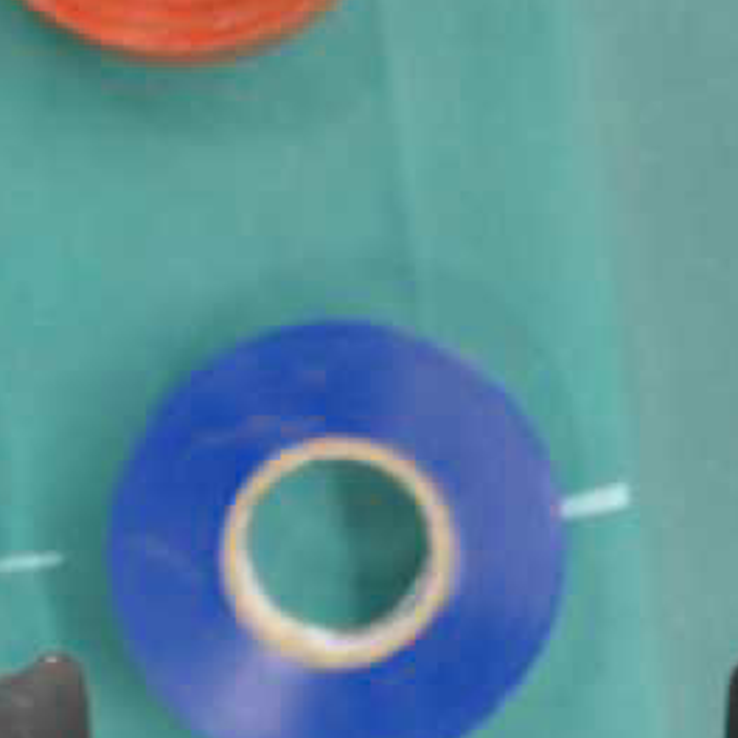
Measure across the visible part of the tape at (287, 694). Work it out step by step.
Physical span ≈ 7.5 cm
Opposite edges: (108, 548), (562, 548)
Span in pixels = 562 - 108 = 454 px
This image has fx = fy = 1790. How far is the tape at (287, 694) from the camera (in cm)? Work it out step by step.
Depth = focal length * physical span / span in pixels = 1790 * 7.5 / 454 = 29.6 cm
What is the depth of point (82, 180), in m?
0.305
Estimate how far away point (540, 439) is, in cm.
31.4
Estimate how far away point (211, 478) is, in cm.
29.3
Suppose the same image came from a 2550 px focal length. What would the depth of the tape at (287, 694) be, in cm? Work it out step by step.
Depth = focal length * physical span / span in pixels = 2550 * 7.5 / 454 = 42.1 cm
